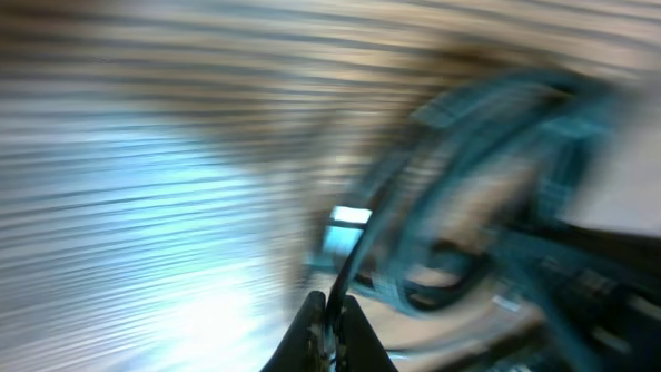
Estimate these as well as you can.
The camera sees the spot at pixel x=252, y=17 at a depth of 3.0 in.
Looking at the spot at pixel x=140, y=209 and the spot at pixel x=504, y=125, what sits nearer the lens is the spot at pixel x=140, y=209.
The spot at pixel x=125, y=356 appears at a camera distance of 5.3 in.
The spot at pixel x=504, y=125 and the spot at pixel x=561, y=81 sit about 1.1 in from each other.
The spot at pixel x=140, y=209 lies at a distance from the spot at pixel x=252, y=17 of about 2.2 in.
